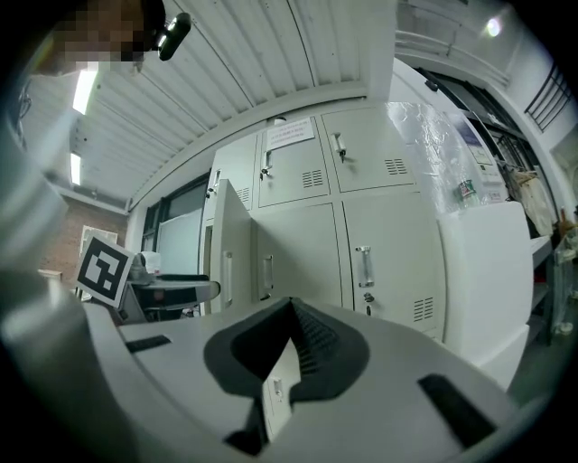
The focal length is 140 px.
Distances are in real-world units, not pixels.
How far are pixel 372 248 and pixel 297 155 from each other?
1.387 feet

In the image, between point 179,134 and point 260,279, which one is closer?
point 260,279

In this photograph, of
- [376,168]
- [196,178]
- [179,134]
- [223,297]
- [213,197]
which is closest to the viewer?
[223,297]

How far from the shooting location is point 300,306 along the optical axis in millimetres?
96

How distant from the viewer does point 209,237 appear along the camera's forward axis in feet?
1.917

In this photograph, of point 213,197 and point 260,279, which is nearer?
point 260,279

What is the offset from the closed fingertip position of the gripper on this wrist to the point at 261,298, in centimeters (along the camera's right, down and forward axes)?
(-8.7, 15.7, 29.6)

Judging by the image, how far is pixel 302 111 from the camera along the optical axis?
116.8 cm

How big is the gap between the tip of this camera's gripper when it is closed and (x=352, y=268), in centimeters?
30.6

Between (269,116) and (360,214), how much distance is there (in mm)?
1572

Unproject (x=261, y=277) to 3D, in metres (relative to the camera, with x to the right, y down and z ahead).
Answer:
(-0.098, 0.148, 0.434)

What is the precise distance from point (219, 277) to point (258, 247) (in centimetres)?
25.1

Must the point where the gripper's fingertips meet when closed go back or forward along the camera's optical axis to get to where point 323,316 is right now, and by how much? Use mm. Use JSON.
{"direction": "back", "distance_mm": 30}

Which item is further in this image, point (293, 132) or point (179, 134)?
point (179, 134)

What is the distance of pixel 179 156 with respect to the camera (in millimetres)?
1685

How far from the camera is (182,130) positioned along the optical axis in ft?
4.361

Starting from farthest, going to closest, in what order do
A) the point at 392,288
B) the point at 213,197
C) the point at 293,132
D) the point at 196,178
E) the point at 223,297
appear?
1. the point at 196,178
2. the point at 213,197
3. the point at 293,132
4. the point at 392,288
5. the point at 223,297

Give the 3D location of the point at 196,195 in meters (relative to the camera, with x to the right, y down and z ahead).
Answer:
(-1.605, -0.622, 2.008)

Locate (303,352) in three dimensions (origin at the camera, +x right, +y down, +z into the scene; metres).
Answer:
(0.009, 0.086, 0.079)

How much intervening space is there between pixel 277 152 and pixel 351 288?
1.883 feet

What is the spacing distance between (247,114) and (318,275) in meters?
1.878

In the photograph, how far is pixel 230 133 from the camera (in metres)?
1.363

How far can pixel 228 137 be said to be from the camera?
1.418 m

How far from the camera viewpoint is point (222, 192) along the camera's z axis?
9.90 inches

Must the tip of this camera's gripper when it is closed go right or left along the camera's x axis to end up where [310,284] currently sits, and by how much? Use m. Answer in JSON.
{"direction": "right", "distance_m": 0.063}

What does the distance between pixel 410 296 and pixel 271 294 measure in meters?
0.410

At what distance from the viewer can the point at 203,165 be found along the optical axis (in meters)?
1.779
